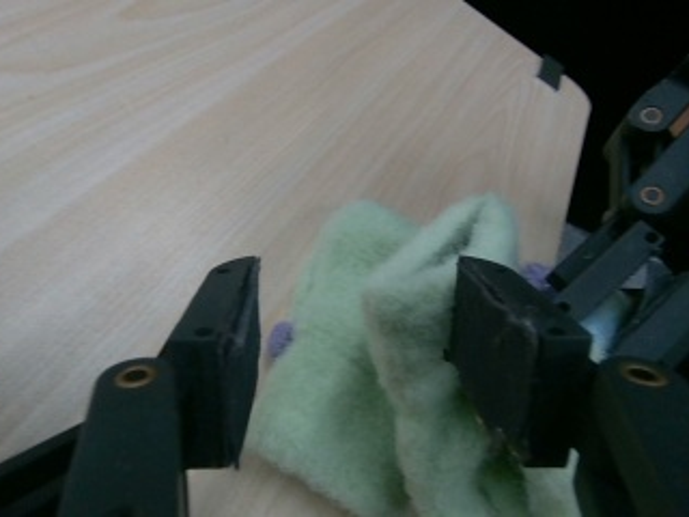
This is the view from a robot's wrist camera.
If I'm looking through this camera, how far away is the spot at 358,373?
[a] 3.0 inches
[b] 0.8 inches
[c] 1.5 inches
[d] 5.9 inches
d
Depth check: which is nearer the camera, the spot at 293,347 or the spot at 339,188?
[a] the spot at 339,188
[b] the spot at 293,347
b
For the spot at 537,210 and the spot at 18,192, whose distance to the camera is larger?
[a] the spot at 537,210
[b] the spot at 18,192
a
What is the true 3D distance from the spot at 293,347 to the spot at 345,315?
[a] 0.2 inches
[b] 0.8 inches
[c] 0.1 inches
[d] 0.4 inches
b
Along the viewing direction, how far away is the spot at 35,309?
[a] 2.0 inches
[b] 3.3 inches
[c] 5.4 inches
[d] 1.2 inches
c
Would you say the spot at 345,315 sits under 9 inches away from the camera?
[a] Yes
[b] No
a
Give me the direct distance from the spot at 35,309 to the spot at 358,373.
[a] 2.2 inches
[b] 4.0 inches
b
